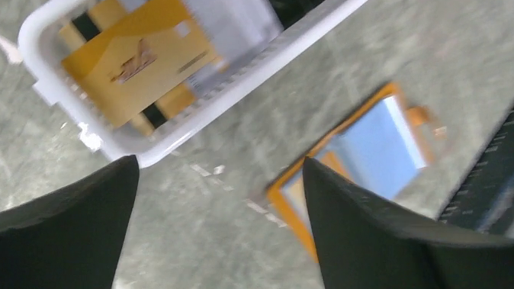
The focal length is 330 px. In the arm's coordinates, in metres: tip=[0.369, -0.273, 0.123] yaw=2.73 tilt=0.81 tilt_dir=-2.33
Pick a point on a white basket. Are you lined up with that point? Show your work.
White basket: pixel (122, 142)
Going straight down, the gripper lands at: (189, 138)
Error right in the image ≈ -0.041 m
Error up in the image ≈ -0.003 m
Image right, in the arm's axes = (cos(yaw), sin(yaw)) = (cos(2.73), sin(2.73)) = (-0.916, 0.400)
Image up, in the arm's axes = (-sin(yaw), cos(yaw)) = (-0.400, -0.916)
Move = error right × image right + error up × image up = -0.041 × (-0.916, 0.400) + (-0.003) × (-0.400, -0.916) = (0.039, -0.014) m
New position = tip + move = (0.369, -0.273) + (0.039, -0.014) = (0.408, -0.287) m
Distance to move = √(0.039² + (-0.014)²) = 0.041 m
Lined up (within 0.02 m)? 0.041 ≥ 0.02, so no
